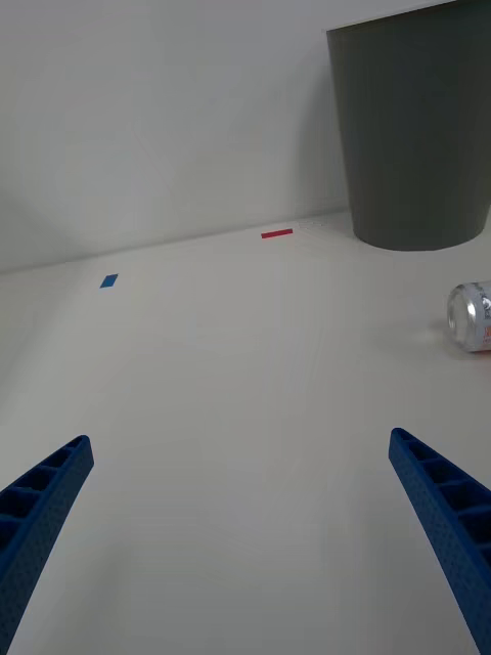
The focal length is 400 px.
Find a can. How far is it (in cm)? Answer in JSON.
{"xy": [474, 318], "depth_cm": 28.9}
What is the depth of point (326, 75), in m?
0.510
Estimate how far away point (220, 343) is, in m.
0.387
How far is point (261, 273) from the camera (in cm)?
49.2
